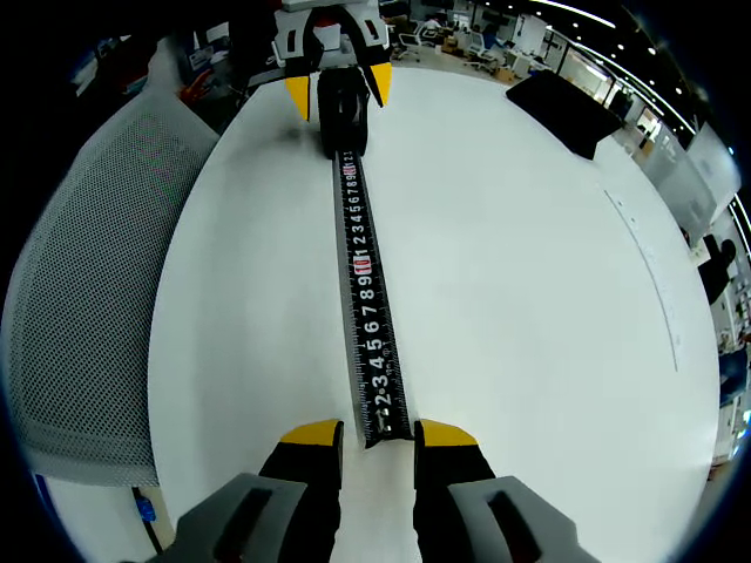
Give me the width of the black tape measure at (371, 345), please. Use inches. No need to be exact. 1 in
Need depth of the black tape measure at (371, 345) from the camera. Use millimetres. 140 mm
